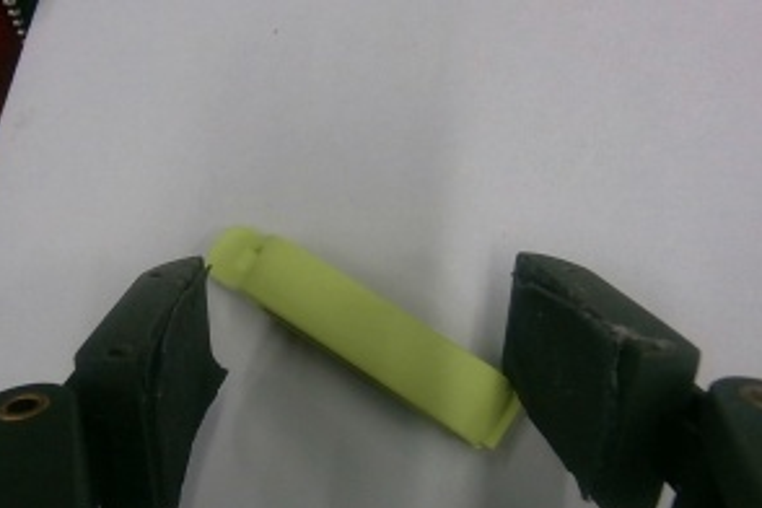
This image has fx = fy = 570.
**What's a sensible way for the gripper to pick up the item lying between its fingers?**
Turn the gripper so its fingers close gently across the item's narrow middle rather than on its ends.

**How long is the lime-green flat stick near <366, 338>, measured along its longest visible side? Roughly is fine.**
7 centimeters

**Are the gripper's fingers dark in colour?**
Yes, both fingers are a dark, nearly black colour.

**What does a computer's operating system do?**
It manages the computer's hardware and lets other programs run on it.

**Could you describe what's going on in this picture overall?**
A long, narrow yellow-green object, which looks like a plastic clip, lies diagonally on a plain whitish surface. Two dark gripper fingers reach in from the lower left and lower right, one on each side of it. A bit of something dark and reddish with a beaded-looking edge shows in the top left corner.

